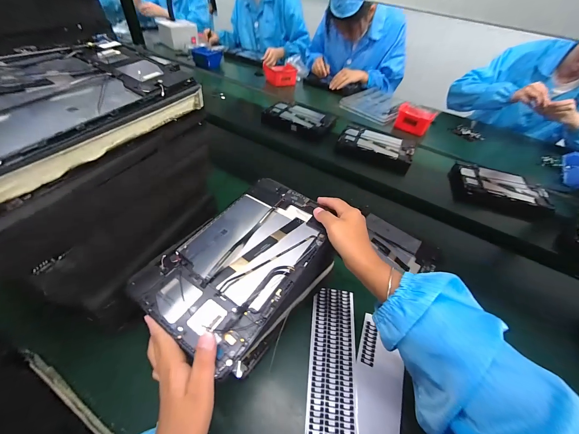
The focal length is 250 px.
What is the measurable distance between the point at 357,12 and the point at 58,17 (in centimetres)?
101.6

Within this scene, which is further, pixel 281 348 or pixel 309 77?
pixel 309 77

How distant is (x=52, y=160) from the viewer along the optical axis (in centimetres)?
19.7

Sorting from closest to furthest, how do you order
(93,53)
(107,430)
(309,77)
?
1. (93,53)
2. (107,430)
3. (309,77)

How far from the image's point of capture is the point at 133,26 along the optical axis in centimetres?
127.0

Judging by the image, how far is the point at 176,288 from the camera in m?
0.279

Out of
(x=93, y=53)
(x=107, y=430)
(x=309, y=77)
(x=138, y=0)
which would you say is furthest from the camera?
(x=138, y=0)

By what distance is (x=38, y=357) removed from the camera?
0.370 m

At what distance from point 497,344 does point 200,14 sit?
2.193m

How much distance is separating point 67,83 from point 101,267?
19.7 centimetres

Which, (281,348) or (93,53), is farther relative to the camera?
(281,348)

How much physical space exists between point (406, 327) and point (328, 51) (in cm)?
136.2

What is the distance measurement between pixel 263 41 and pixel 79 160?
5.106ft

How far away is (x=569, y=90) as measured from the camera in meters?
0.938

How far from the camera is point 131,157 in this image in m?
0.253

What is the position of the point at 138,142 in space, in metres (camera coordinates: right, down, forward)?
(-0.156, -0.078, 0.255)

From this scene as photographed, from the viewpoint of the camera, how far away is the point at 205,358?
8.56 inches

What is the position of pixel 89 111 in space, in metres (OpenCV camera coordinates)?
(-0.182, -0.096, 0.224)

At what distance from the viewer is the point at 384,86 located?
1.240 meters

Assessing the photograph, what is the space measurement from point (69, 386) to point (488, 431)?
0.498 m

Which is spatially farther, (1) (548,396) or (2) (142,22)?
(2) (142,22)

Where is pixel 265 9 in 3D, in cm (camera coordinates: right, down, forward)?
(-13.0, -111.2, 131.6)

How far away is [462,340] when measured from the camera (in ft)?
0.701
